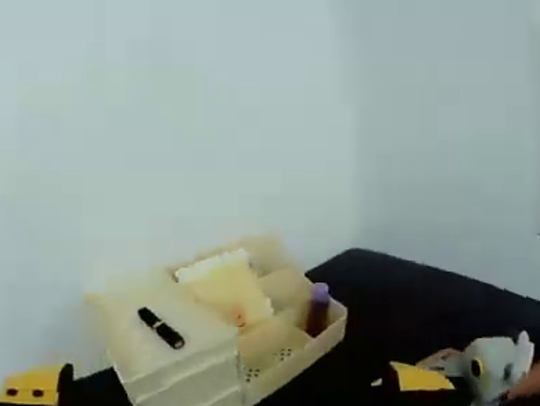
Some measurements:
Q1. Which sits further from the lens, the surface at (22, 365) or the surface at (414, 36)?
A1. The surface at (414, 36).

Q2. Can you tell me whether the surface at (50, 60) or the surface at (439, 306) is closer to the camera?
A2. The surface at (50, 60) is in front.

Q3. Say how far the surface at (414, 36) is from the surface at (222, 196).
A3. Straight line: 56.9 centimeters.

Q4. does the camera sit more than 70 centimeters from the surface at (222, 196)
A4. nope

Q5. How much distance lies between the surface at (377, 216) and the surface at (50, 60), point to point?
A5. approx 77.8 centimeters

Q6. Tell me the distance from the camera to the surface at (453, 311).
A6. Roughly 48.2 centimeters.

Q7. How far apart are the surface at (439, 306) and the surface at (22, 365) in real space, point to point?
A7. Around 76.7 centimeters.

